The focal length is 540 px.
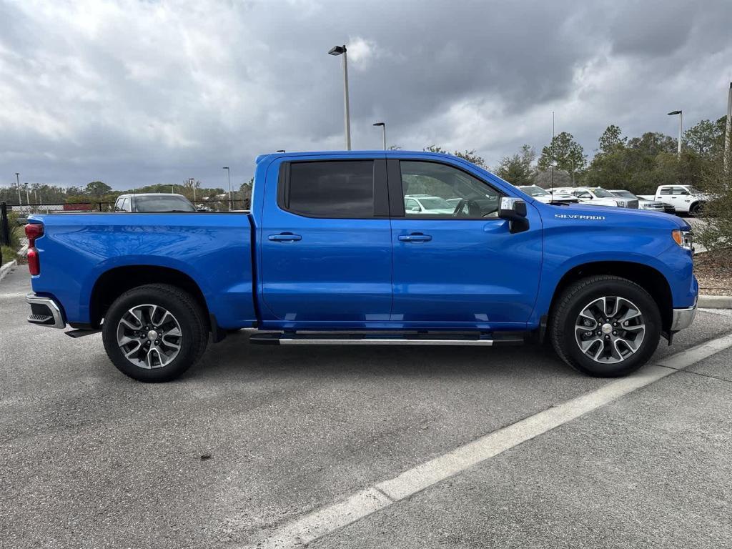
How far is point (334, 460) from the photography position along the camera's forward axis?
3.15m

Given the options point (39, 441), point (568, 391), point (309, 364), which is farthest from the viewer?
point (309, 364)

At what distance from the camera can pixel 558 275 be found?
4.31m

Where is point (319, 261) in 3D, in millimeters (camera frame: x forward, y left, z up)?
(4309, 375, 100)

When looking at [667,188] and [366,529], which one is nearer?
[366,529]

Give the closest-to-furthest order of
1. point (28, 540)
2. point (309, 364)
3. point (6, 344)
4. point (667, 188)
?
1. point (28, 540)
2. point (309, 364)
3. point (6, 344)
4. point (667, 188)

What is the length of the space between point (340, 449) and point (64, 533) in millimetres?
1479

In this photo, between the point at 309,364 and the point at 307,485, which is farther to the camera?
the point at 309,364

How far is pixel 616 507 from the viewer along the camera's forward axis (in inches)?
104

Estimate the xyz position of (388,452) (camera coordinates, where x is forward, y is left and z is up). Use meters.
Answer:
(3.25, -0.14, -1.07)

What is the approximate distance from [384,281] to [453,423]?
1254 mm

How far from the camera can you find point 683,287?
4348 millimetres

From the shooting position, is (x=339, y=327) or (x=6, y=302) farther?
(x=6, y=302)

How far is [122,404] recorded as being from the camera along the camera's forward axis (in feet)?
13.4

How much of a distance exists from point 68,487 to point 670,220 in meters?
4.65

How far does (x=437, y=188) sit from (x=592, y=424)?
2176mm

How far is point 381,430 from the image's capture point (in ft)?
11.7

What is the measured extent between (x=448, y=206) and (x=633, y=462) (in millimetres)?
2298

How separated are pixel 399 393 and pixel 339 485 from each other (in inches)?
55.4

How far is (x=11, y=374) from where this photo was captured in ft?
15.9

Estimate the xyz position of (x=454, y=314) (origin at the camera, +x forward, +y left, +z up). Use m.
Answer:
(4.39, -0.72, -0.32)

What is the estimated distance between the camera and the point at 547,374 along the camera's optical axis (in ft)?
15.1

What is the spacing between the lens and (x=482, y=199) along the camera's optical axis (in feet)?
14.5
